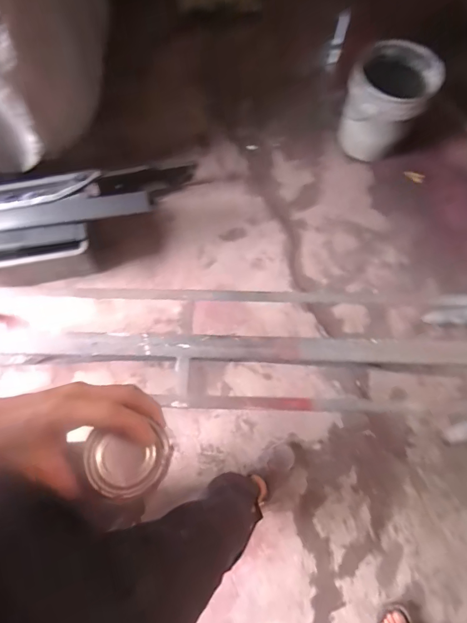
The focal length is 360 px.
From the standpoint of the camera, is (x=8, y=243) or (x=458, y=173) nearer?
(x=8, y=243)

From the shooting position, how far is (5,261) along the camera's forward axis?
3.765 feet

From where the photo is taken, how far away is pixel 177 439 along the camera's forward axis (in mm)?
1208

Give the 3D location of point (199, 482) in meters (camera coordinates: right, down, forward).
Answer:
(-0.108, 0.548, 1.164)

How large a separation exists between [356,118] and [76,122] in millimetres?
1071

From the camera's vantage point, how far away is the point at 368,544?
43.63 inches

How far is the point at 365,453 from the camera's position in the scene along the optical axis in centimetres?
116.9

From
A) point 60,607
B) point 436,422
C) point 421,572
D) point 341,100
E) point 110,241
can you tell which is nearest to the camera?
point 60,607

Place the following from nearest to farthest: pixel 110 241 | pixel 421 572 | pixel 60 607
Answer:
pixel 60 607
pixel 421 572
pixel 110 241

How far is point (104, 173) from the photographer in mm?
1234

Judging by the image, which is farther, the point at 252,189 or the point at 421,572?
the point at 252,189

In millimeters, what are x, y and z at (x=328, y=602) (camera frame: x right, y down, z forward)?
(278, 852, 1063)

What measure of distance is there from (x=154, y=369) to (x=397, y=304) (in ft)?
2.97

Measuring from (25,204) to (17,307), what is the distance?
0.36 metres

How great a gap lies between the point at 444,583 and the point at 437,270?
3.266 feet

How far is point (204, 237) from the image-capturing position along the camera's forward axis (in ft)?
4.62

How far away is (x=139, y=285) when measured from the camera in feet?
4.46

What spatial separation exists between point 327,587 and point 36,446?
112.7cm

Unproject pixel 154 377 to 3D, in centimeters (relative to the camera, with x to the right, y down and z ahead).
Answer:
(-26.5, 22.2, 122.4)

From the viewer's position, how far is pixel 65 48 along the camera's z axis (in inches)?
46.45

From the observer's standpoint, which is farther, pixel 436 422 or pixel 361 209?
pixel 361 209

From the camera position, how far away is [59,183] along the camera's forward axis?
1.23 metres

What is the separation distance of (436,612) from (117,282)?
4.740 ft
